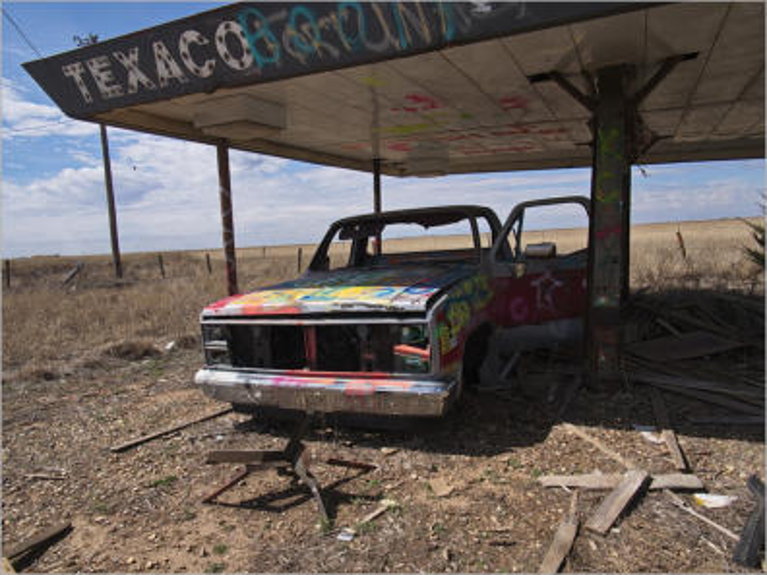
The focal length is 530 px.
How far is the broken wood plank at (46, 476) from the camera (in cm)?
311.2
